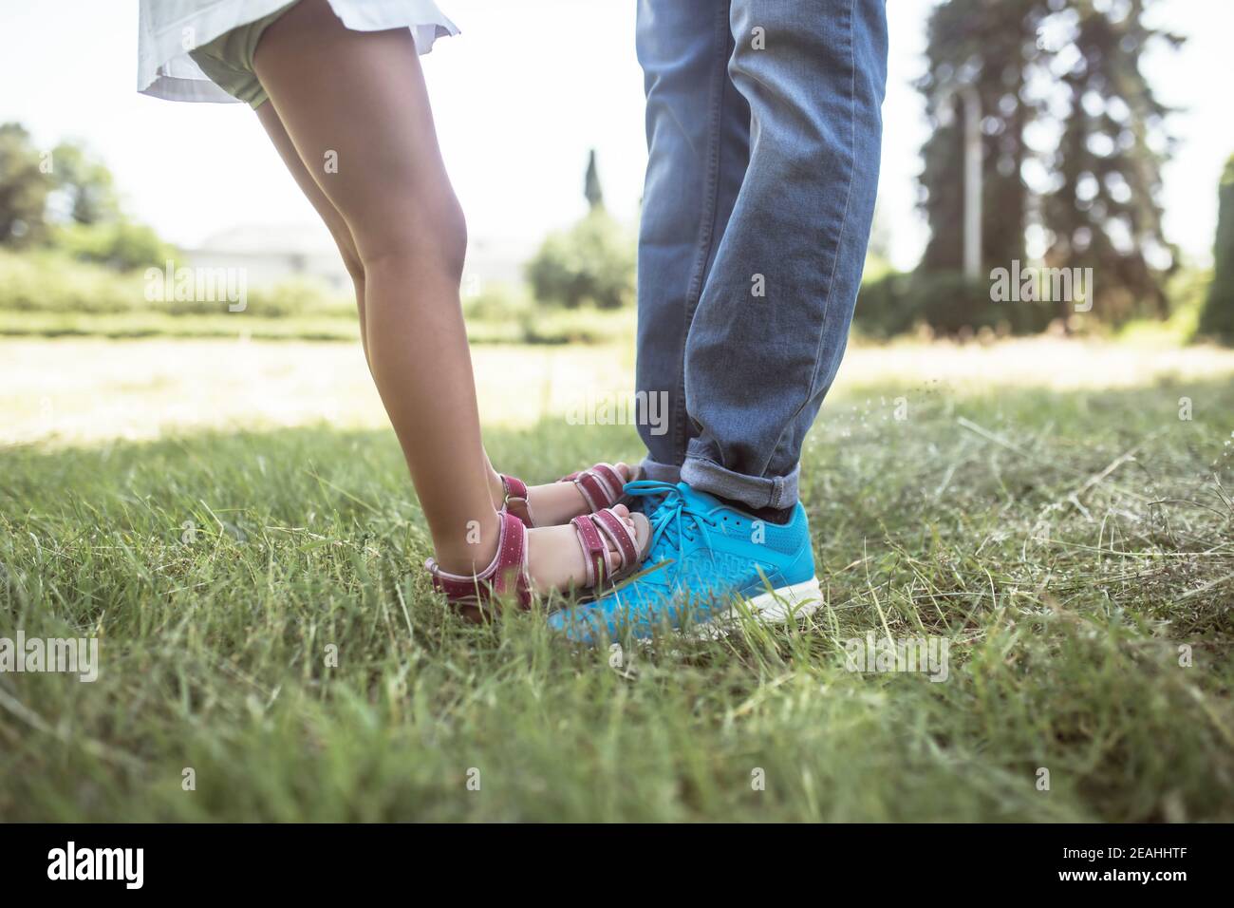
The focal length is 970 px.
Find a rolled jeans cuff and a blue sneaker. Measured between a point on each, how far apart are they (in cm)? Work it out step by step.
Rolled jeans cuff: at (740, 483), depth: about 100.8 cm
Blue sneaker: at (703, 572), depth: about 98.0 cm
Difference across the image: about 9.8 cm
Depth difference = 100.8 - 98.0 = 2.8 cm
Straight-line distance = sqrt(difference across the image^2 + depth difference^2) = sqrt(9.8^2 + 2.8^2) = 10.2 cm
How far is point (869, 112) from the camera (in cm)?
96.3
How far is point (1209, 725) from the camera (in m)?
0.697
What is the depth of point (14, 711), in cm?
69.7
